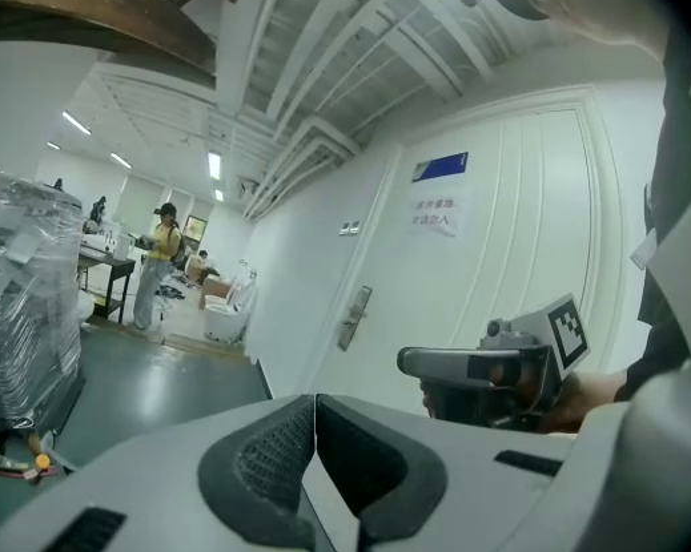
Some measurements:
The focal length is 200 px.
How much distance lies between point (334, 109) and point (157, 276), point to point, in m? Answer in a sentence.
Point (334, 109) and point (157, 276) are 2.64 meters apart.
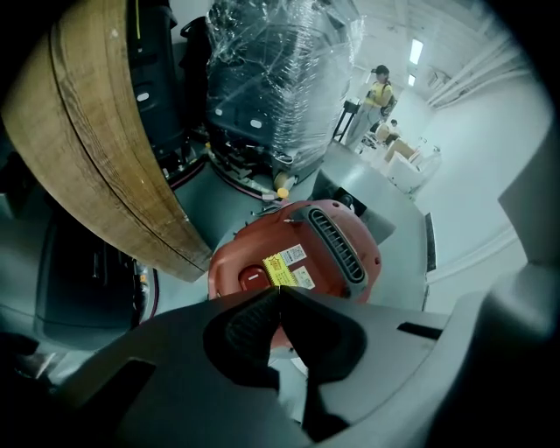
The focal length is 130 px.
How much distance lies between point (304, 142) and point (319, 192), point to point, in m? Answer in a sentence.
Point (304, 142) and point (319, 192) are 0.36 meters apart.
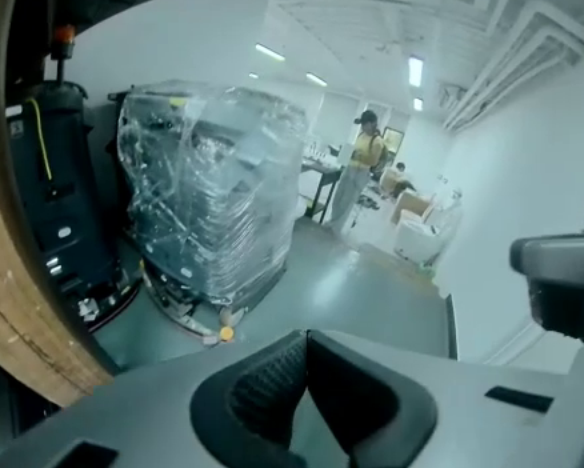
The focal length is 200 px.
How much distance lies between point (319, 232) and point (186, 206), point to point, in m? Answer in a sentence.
Point (319, 232) and point (186, 206) are 1.79 meters apart.
